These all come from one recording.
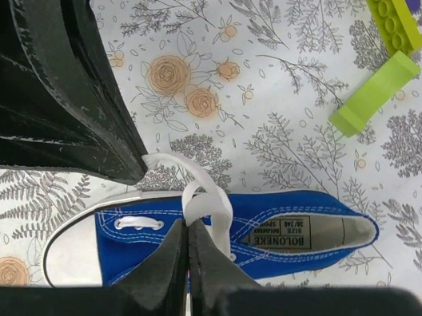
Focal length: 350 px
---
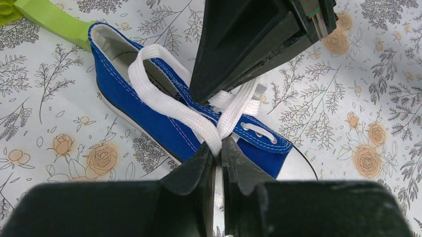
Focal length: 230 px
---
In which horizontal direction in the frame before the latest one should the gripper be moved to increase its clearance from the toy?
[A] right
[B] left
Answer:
B
